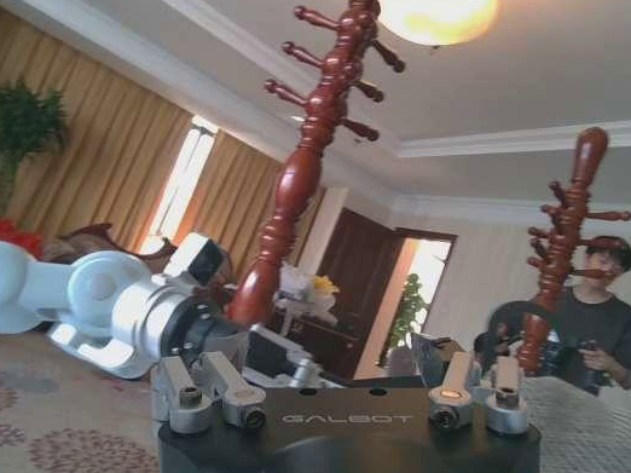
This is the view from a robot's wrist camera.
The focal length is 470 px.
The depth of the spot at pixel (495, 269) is 443 cm.
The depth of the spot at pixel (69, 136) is 457 cm.
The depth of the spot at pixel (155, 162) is 504 cm.
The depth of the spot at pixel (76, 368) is 298 cm.
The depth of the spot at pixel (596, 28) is 223 cm.
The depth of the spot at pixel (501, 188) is 432 cm.
